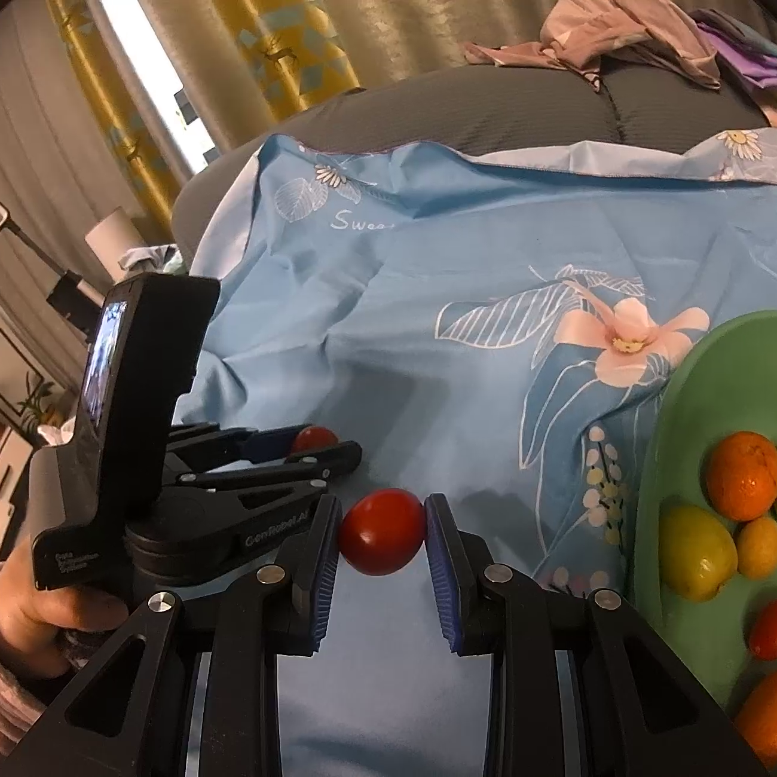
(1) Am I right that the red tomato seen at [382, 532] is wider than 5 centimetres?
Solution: no
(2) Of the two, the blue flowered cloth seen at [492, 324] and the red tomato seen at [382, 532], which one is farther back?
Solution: It's the blue flowered cloth.
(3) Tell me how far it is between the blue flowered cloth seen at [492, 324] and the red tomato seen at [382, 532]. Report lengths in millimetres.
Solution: It's about 160 millimetres.
